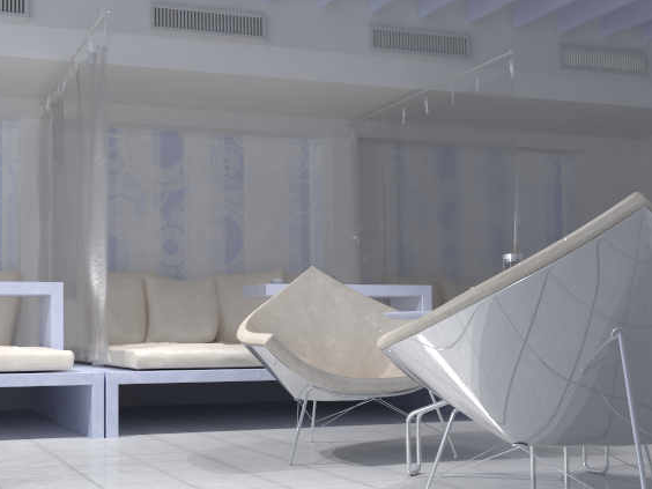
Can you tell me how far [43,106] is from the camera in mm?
6240

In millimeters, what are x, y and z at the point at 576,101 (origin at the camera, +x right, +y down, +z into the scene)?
(1667, -957, 7059)

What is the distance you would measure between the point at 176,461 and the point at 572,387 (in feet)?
6.09

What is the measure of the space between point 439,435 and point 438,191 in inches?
79.8

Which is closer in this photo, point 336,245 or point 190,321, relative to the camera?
point 190,321

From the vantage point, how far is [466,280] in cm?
601

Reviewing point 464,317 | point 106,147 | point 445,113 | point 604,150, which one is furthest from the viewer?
point 604,150

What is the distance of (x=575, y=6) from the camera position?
6.89 metres

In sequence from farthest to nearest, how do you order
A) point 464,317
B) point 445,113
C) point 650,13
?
point 650,13, point 445,113, point 464,317

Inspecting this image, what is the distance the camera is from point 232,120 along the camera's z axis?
7.11 meters

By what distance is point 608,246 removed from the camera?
7.12 feet

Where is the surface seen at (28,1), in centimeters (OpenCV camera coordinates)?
(-164, -134, 558)

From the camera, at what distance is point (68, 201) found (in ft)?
17.9

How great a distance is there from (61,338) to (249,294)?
1221mm

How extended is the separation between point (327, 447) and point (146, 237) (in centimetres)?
319

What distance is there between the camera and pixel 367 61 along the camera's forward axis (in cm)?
644

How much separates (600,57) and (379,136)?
1585 millimetres

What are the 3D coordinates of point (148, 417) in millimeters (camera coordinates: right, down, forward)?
(-997, 975, 5679)

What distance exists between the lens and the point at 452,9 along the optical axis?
6.72 meters

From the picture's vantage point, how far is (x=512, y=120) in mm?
5636

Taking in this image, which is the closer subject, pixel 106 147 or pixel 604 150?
pixel 106 147

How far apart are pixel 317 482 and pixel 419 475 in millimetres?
370
